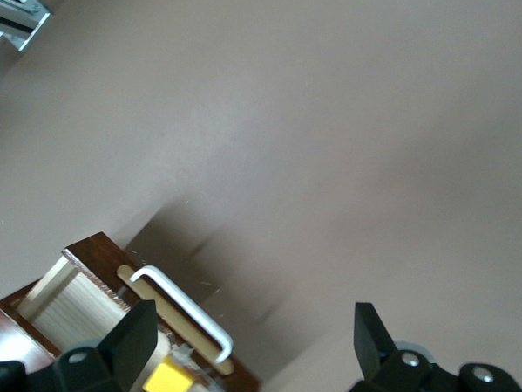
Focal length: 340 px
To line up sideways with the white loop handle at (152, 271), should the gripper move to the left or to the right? Left.
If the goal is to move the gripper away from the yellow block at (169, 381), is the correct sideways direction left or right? Right.
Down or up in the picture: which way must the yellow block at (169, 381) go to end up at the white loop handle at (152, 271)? Up.
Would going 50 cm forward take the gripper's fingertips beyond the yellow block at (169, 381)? Yes.
